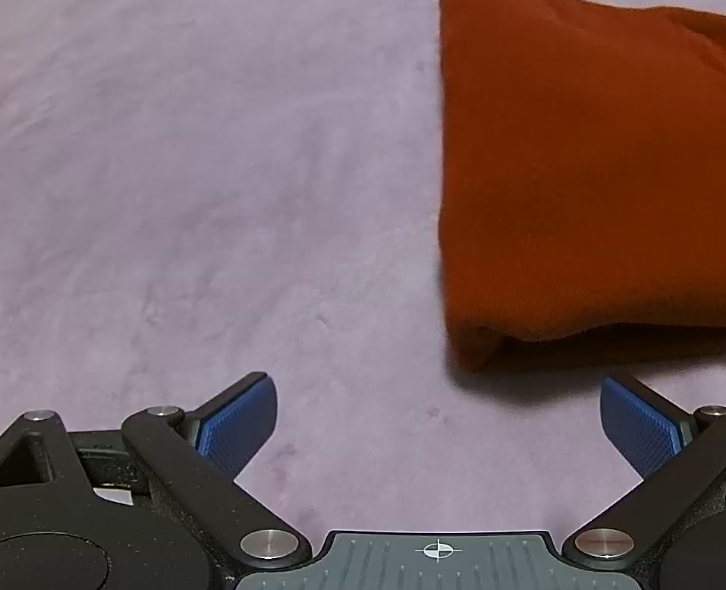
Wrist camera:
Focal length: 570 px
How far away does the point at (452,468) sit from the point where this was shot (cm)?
25.1
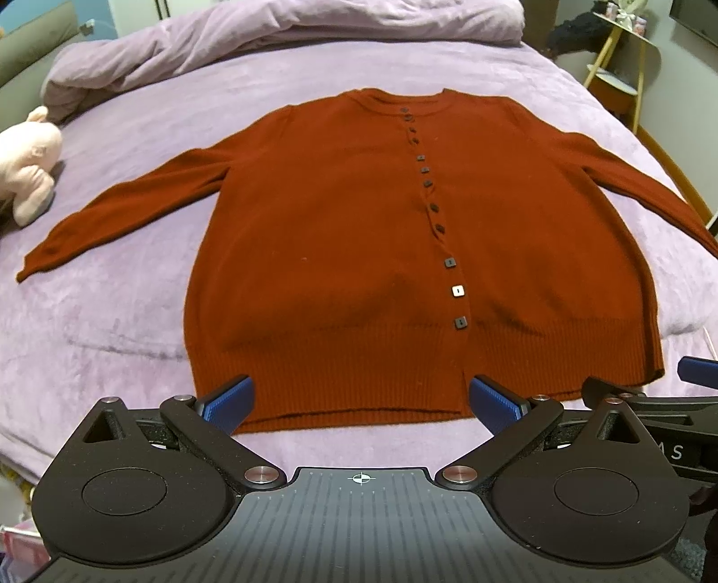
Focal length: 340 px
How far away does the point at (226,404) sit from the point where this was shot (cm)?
10.5
